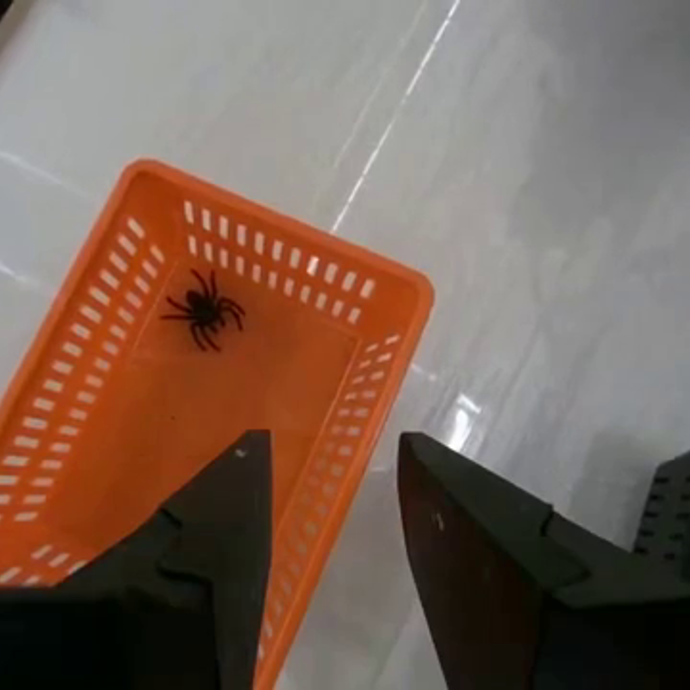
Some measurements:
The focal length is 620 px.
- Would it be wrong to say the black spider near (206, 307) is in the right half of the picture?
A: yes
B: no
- A
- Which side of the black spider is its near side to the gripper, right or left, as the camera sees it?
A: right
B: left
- A
